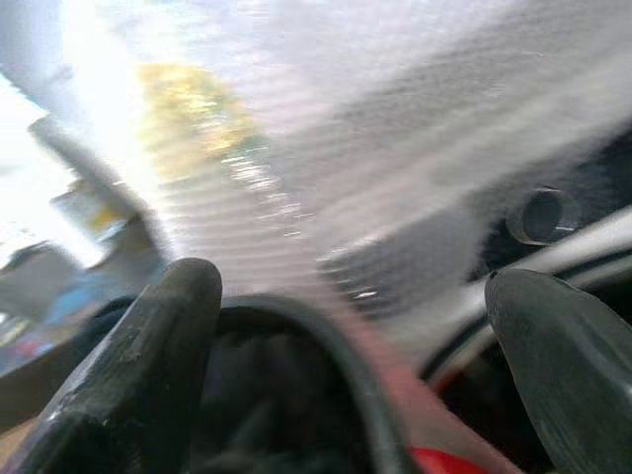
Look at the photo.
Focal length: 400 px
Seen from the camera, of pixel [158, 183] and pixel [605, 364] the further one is pixel [158, 183].
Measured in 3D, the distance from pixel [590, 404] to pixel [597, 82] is 249 mm.
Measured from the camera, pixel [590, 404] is 63 mm away.
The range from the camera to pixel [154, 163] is 242 mm.
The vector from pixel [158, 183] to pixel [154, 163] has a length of 13 mm.
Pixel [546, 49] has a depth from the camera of 223 mm.
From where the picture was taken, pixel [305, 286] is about 271 mm away.
